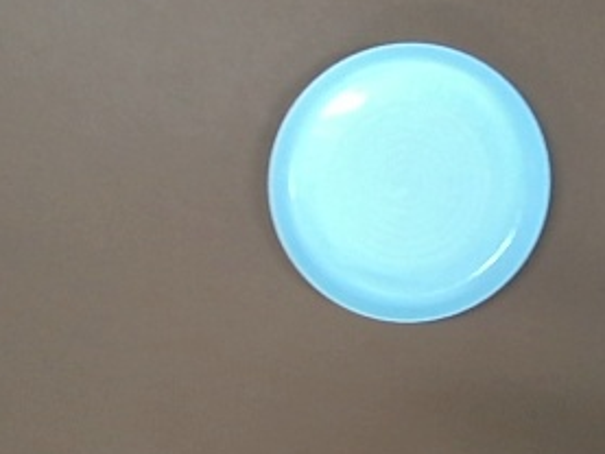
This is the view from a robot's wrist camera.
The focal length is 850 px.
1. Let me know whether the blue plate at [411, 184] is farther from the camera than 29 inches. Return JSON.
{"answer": false}
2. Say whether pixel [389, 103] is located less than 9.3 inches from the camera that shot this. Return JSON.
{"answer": false}
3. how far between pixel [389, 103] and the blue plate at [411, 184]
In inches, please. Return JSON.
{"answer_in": 2.2}
